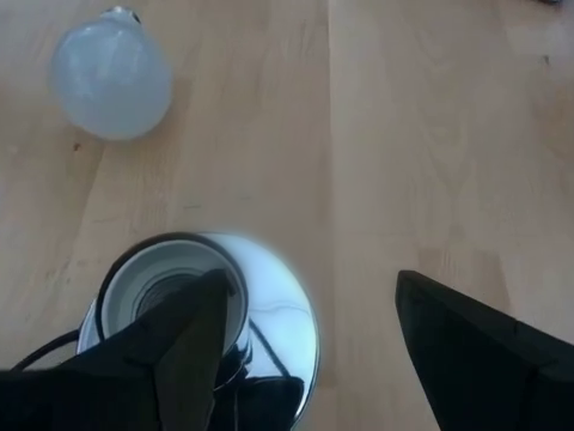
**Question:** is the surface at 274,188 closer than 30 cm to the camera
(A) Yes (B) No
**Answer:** A

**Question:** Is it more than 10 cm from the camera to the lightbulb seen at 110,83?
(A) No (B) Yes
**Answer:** B

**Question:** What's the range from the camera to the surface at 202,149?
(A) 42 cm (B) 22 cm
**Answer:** B

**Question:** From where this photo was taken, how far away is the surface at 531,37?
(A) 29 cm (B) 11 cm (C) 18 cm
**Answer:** A

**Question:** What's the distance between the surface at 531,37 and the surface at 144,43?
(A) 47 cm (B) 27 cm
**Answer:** B

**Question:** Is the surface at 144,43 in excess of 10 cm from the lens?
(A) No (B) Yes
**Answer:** B

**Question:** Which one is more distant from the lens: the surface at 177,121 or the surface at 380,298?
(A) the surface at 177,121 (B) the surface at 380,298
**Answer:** A

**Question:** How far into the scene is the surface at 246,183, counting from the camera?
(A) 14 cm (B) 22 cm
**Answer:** B

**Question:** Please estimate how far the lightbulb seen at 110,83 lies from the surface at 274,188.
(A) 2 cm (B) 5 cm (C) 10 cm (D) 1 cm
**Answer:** C

